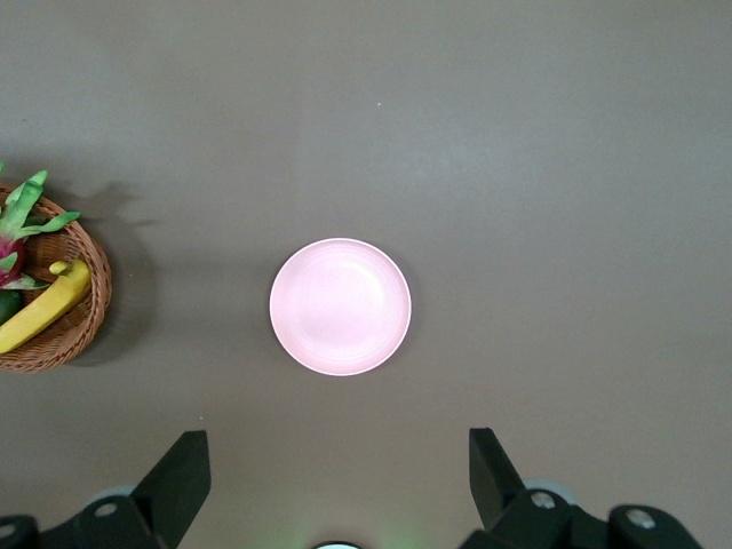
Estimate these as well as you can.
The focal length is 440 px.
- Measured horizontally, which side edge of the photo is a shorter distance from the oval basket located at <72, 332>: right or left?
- Left
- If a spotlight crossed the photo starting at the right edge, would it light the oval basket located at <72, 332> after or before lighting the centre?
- After
